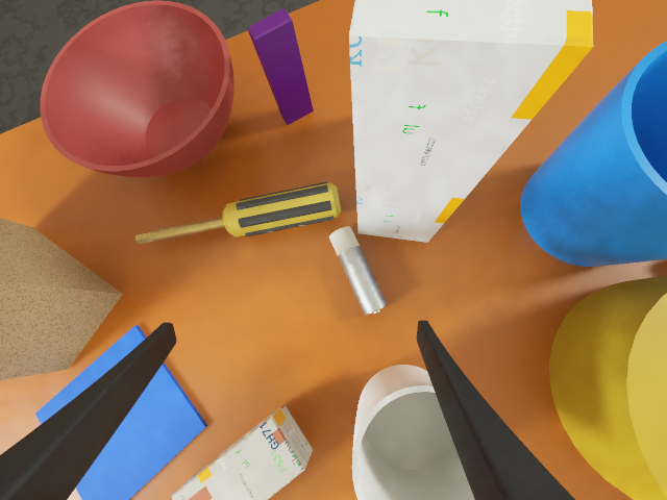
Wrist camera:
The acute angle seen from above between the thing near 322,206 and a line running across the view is 10 deg.
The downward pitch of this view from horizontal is 76 deg.
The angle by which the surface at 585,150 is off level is 86 deg.
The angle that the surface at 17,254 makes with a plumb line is 0 deg.
